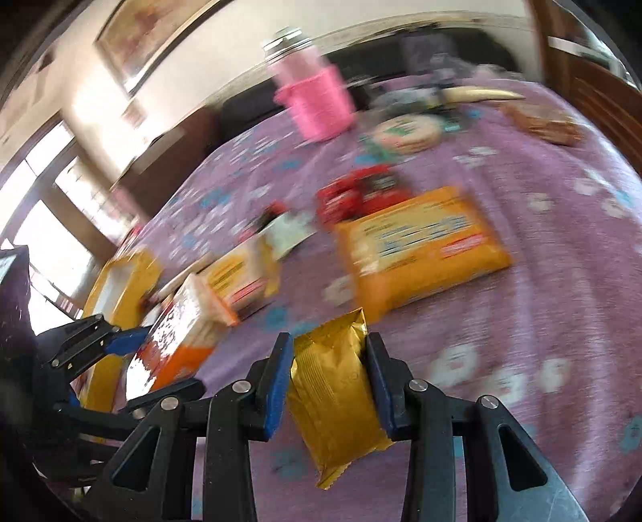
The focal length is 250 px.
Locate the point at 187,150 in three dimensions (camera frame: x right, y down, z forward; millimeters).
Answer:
(-937, -838, 1302)

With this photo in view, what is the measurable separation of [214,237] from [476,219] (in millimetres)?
281

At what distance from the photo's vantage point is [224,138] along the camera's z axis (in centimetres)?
144.1

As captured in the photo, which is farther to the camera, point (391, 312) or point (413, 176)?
point (413, 176)

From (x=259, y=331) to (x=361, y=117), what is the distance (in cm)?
34.0

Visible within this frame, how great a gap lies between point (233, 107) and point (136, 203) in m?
0.88

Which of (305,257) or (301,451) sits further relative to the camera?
(305,257)

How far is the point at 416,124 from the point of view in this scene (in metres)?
0.23

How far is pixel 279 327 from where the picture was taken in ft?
0.56

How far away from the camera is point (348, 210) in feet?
0.66

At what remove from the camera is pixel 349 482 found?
94mm

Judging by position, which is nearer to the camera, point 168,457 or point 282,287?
point 168,457

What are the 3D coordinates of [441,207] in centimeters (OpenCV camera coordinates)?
(7.6, -4.5, 14.7)

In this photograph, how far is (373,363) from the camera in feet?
0.30

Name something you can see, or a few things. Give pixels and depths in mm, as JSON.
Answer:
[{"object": "pink-sleeved bottle", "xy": [313, 105], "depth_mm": 280}, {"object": "gold foil packet", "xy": [333, 394], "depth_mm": 94}, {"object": "round biscuit pack", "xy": [405, 133], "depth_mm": 228}, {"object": "large orange packet", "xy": [421, 249], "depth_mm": 136}, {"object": "yellow cracker pack", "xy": [241, 281], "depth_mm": 185}]

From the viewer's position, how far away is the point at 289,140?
1.296 feet

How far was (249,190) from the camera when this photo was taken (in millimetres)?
306

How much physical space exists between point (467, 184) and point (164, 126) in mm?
2584
